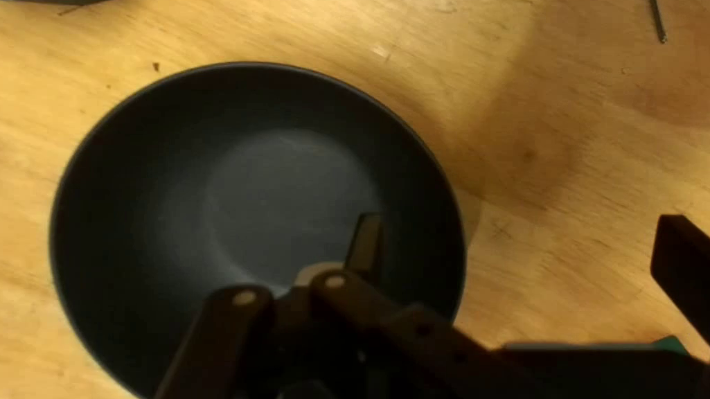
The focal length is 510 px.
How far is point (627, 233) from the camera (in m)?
0.284
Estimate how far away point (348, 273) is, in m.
0.116
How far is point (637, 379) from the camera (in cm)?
8.8
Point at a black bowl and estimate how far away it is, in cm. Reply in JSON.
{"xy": [231, 169], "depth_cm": 26.5}
